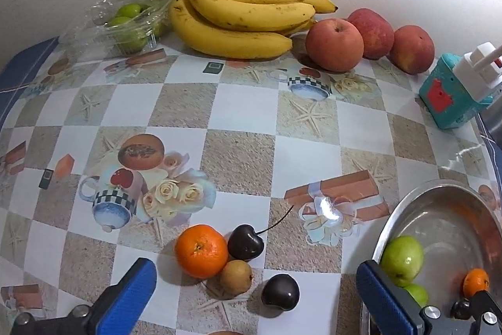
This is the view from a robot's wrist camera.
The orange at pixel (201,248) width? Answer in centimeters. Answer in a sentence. A gripper closing on the orange at pixel (201,248) needs an opening of about 3.9 centimeters.
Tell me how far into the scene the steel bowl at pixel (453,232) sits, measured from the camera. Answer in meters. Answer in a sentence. The distance between the lens and the steel bowl at pixel (453,232) is 0.203 meters.
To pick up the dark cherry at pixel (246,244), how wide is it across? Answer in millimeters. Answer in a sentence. A gripper closing on the dark cherry at pixel (246,244) needs an opening of about 26 millimeters.
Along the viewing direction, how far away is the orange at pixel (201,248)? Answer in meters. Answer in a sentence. The orange at pixel (201,248) appears at a camera distance of 0.163 meters.
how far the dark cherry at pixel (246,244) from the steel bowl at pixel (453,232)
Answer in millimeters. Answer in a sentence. Measured point to point, the dark cherry at pixel (246,244) and the steel bowl at pixel (453,232) are 235 millimeters apart.
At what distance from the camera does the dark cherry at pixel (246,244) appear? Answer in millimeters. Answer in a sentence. The dark cherry at pixel (246,244) sits 178 millimeters from the camera.
